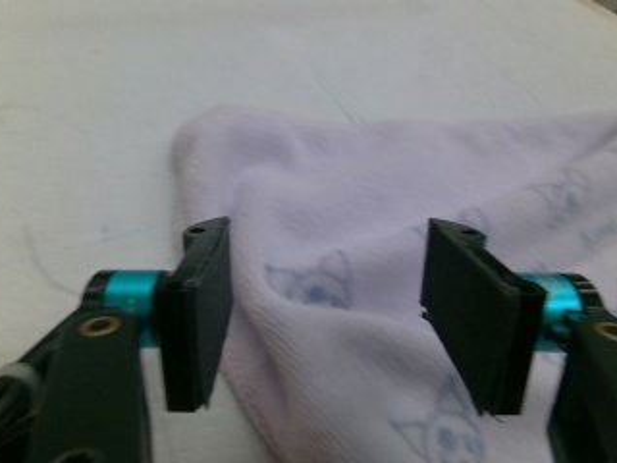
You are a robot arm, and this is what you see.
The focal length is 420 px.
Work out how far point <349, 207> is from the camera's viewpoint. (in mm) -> 167 millimetres
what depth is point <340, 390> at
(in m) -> 0.099 metres
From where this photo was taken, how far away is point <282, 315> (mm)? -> 111 millimetres
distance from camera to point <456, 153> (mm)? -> 205 millimetres
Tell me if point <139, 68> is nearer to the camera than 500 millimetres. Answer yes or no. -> yes
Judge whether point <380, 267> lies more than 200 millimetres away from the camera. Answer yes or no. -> no
